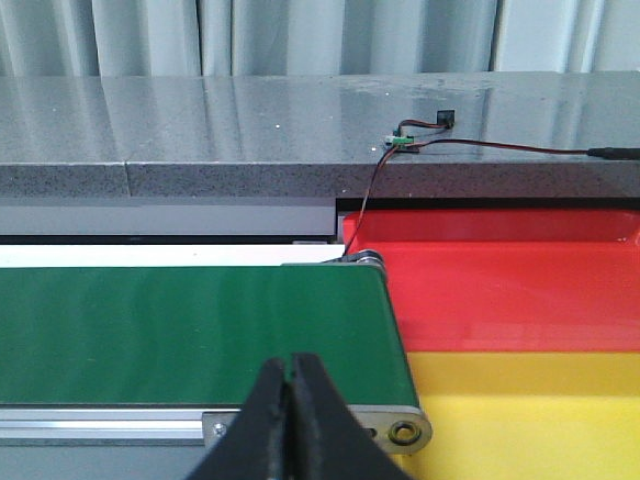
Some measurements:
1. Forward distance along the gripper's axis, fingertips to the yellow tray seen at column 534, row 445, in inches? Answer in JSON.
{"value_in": 6.8}
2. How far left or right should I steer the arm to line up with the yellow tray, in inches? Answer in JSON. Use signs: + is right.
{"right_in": 5.8}
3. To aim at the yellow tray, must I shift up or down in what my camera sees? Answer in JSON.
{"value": "down"}
